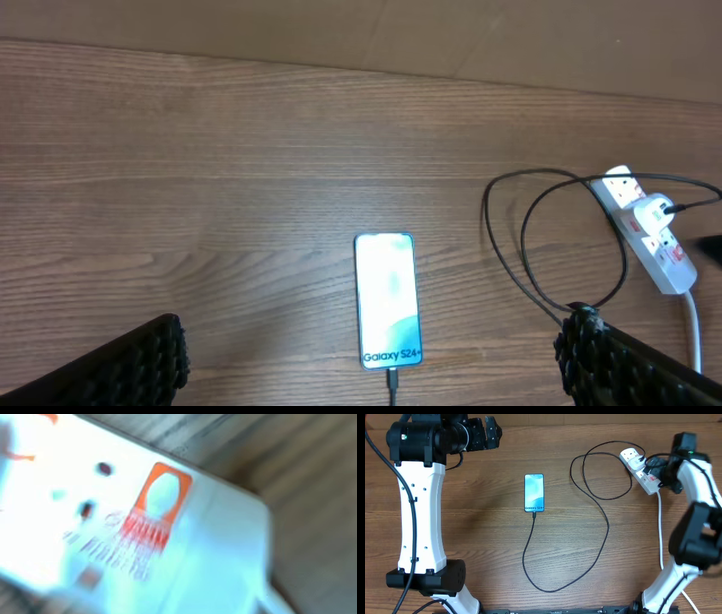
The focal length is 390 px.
As the crow flies, the red switch marking seen at column 158, row 504 to the socket seen at column 63, row 514 is 3.8 cm.
In this image, the depth of the red switch marking seen at column 158, row 504 is roughly 15.6 cm.
The 3D distance between pixel column 150, row 519 and pixel column 218, row 578 comes to 3.5 cm.
The distance separating pixel column 120, row 607 and pixel column 69, row 437 is roughly 7.3 cm.
The distance between the lens and the socket seen at column 63, row 514 is 15.7 cm.
Pixel column 98, row 569 and pixel column 180, row 425 are 7.2 cm apart.
Pixel column 120, row 607 has a depth from the camera of 16.4 cm.
Relative to the camera, pixel column 180, row 425 sits at a depth of 17.4 cm.
